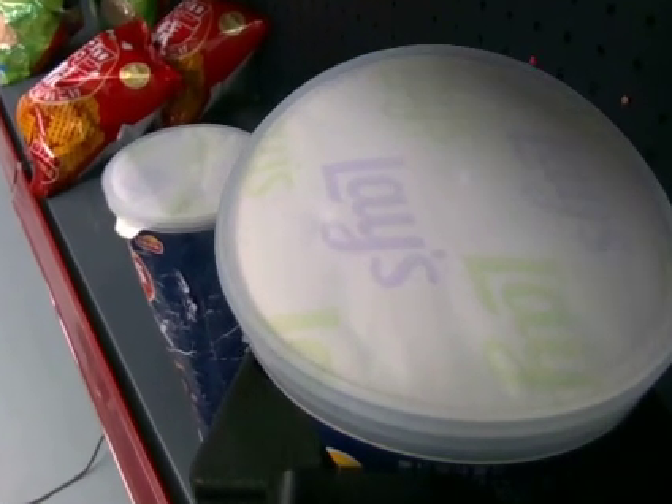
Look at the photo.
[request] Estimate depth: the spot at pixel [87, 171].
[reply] approximately 600 mm
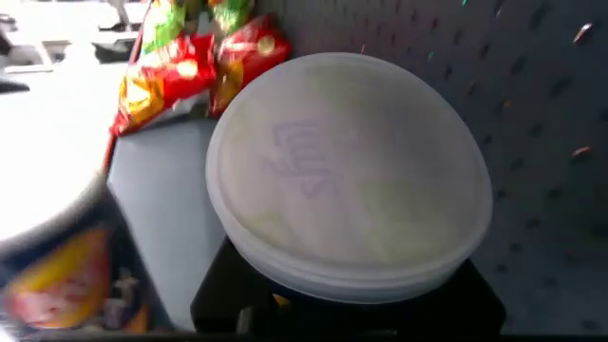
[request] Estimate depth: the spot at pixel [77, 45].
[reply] approximately 3196 mm
